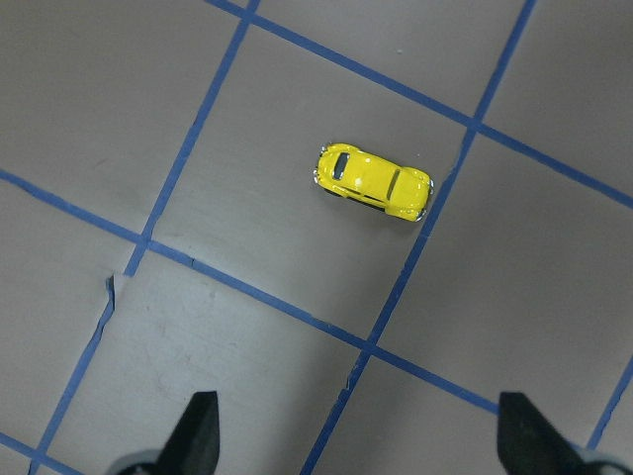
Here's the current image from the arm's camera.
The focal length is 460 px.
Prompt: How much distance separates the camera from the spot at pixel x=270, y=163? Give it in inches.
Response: The depth is 17.5 inches.

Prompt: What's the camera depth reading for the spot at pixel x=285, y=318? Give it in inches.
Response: 17.7 inches or so.

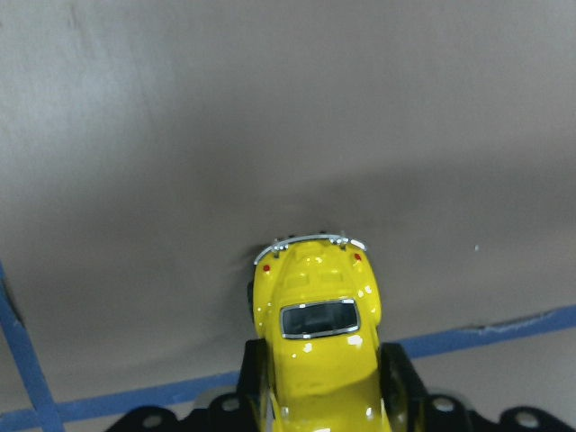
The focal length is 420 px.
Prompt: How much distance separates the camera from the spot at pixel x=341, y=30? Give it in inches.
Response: The depth is 5.8 inches.

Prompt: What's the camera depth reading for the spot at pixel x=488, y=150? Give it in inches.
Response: 6.2 inches or so.

